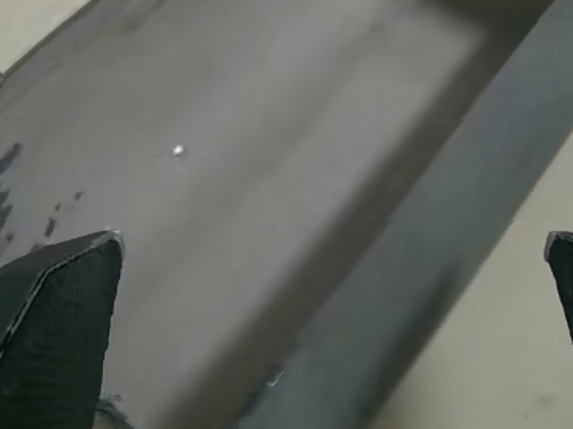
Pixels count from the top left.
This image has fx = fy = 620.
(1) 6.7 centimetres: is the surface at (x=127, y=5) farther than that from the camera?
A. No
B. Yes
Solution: B. Yes
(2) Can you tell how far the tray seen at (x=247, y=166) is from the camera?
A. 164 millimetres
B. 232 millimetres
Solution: A. 164 millimetres
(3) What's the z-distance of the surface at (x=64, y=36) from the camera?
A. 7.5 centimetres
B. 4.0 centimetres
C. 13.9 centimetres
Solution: C. 13.9 centimetres
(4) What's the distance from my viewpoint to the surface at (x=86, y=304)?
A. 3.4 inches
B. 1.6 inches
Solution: A. 3.4 inches
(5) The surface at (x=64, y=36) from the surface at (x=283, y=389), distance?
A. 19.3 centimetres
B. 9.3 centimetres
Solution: B. 9.3 centimetres
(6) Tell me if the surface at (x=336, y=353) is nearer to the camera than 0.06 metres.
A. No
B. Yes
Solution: A. No
